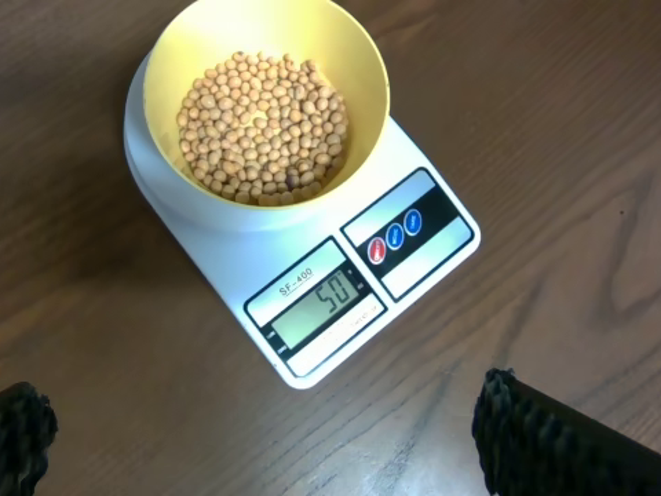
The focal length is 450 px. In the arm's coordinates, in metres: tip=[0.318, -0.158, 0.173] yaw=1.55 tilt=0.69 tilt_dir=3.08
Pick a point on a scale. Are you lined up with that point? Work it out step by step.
Scale: pixel (219, 241)
Where the gripper would land if it went straight down: (253, 374)
Error right in the image ≈ -0.021 m
Error up in the image ≈ 0.076 m
Image right, in the arm's axes = (cos(yaw), sin(yaw)) = (cos(1.55), sin(1.55)) = (0.021, 1.000)
Image up, in the arm's axes = (-sin(yaw), cos(yaw)) = (-1.000, 0.021)
Move = error right × image right + error up × image up = -0.021 × (0.021, 1.000) + 0.076 × (-1.000, 0.021) = (-0.076, -0.019) m
Target = tip + move = (0.318, -0.158) + (-0.076, -0.019) = (0.242, -0.177) m
Distance to move = √((-0.076)² + (-0.019)²) = 0.078 m
Lined up (within 0.02 m)? 0.078 ≥ 0.02, so no
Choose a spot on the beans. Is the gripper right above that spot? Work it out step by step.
Beans: pixel (263, 124)
Where the gripper would land if it went straight down: (253, 374)
Error right in the image ≈ 0.003 m
Error up in the image ≈ 0.138 m
Image right, in the arm's axes = (cos(yaw), sin(yaw)) = (cos(1.55), sin(1.55)) = (0.021, 1.000)
Image up, in the arm's axes = (-sin(yaw), cos(yaw)) = (-1.000, 0.021)
Move = error right × image right + error up × image up = 0.003 × (0.021, 1.000) + 0.138 × (-1.000, 0.021) = (-0.138, 0.006) m
Target = tip + move = (0.318, -0.158) + (-0.138, 0.006) = (0.180, -0.152) m
Distance to move = √((-0.138)² + 0.006²) = 0.138 m
Lined up (within 0.02 m)? 0.138 ≥ 0.02, so no
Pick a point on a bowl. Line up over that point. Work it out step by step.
Bowl: pixel (365, 68)
Where the gripper would land if it went straight down: (253, 374)
Error right in the image ≈ 0.056 m
Error up in the image ≈ 0.157 m
Image right, in the arm's axes = (cos(yaw), sin(yaw)) = (cos(1.55), sin(1.55)) = (0.021, 1.000)
Image up, in the arm's axes = (-sin(yaw), cos(yaw)) = (-1.000, 0.021)
Move = error right × image right + error up × image up = 0.056 × (0.021, 1.000) + 0.157 × (-1.000, 0.021) = (-0.156, 0.059) m
Target = tip + move = (0.318, -0.158) + (-0.156, 0.059) = (0.162, -0.099) m
Distance to move = √((-0.156)² + 0.059²) = 0.167 m
Lined up already (within 0.02 m)? 0.167 ≥ 0.02, so no
